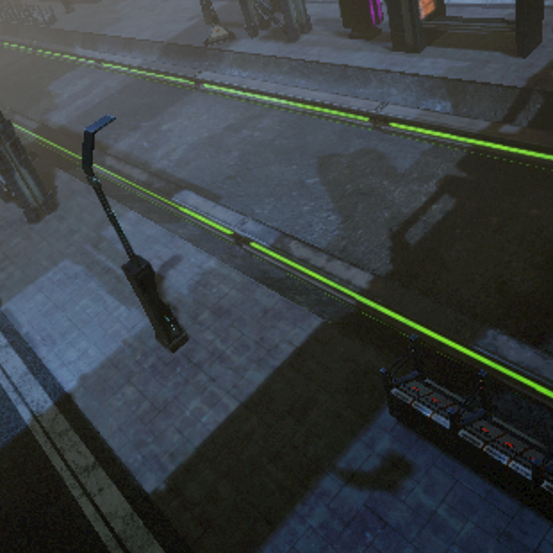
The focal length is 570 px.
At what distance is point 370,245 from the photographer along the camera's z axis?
52.5 feet

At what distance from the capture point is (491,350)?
40.1 ft

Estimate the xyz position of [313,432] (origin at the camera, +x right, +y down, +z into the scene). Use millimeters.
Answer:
(538, 2740, 11333)

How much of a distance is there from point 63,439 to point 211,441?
11.0ft

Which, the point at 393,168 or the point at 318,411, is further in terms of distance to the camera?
the point at 393,168

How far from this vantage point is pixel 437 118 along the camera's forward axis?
59.5 ft

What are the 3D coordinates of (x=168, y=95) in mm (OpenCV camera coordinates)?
(-5244, -8802, 26214)

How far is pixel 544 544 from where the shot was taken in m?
9.51

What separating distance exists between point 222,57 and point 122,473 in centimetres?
2032

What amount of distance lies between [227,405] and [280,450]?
4.82ft

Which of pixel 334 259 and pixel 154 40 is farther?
pixel 154 40

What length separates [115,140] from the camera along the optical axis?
24224 mm

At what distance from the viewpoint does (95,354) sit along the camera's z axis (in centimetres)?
1383

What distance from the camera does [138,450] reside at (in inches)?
463

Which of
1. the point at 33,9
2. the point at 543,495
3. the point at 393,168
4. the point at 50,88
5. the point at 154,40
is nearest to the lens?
the point at 543,495

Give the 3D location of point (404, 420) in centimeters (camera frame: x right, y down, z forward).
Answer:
(207, 236, 1101)

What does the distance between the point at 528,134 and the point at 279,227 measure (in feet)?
23.6

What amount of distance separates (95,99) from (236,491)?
929 inches

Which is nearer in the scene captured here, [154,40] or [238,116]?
[238,116]

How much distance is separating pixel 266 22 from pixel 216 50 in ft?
8.84

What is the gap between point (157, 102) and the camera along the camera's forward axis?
85.1 feet

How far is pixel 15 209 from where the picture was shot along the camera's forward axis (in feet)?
64.9

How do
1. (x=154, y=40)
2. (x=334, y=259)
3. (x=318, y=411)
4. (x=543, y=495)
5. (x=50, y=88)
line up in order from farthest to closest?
(x=50, y=88) > (x=154, y=40) > (x=334, y=259) > (x=318, y=411) > (x=543, y=495)
